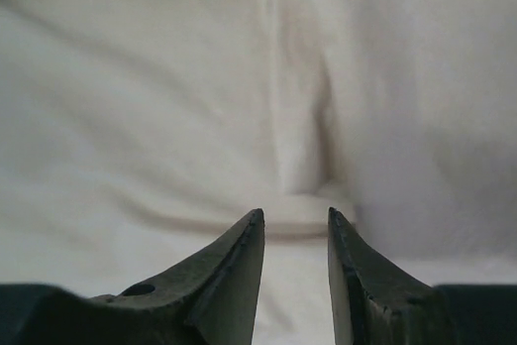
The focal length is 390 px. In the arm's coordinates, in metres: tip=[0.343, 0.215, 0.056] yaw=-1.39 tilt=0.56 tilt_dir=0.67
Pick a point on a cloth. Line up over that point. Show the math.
Cloth: pixel (182, 83)
Where the gripper would land: (314, 190)
Error right in the picture: about -0.066 m
Error up in the picture: about 0.044 m
Picture right, in the arm's axes = (cos(yaw), sin(yaw)) = (cos(-1.39), sin(-1.39)) = (0.180, -0.984)
Picture up, in the arm's axes = (-sin(yaw), cos(yaw)) = (0.984, 0.180)
Move = error right * picture right + error up * picture up = -0.066 * (0.180, -0.984) + 0.044 * (0.984, 0.180) = (0.031, 0.073) m
New position = tip + move = (0.343, 0.215) + (0.031, 0.073) = (0.374, 0.288) m
Distance to move = sqrt(0.031^2 + 0.073^2) = 0.079 m
Lined up before the move (within 0.02 m)? 0.079 >= 0.02, so no
